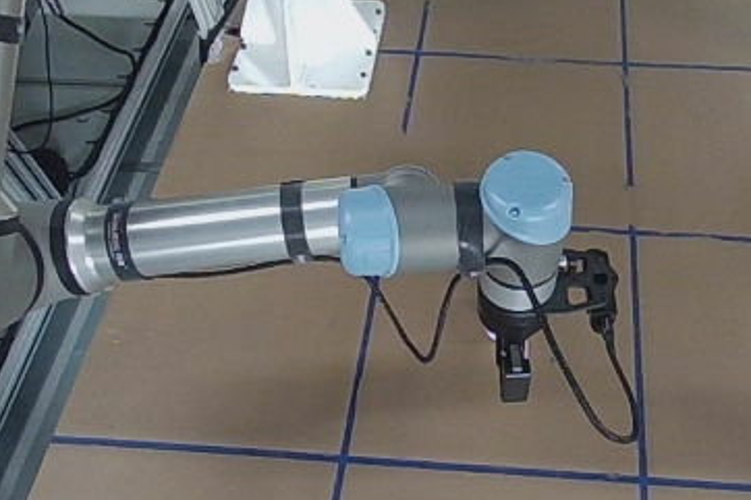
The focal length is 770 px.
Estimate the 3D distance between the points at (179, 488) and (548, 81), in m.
0.926
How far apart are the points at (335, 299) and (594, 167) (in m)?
0.493
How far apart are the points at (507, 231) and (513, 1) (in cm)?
108.5
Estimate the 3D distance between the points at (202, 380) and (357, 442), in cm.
24.9
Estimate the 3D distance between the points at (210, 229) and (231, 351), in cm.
44.0
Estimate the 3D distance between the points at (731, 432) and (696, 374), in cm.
9.3
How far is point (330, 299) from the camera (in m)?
1.167
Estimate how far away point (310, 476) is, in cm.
101.3
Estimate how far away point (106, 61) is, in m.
2.520
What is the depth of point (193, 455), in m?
1.027
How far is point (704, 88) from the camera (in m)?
1.442
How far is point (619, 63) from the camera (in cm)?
146.6
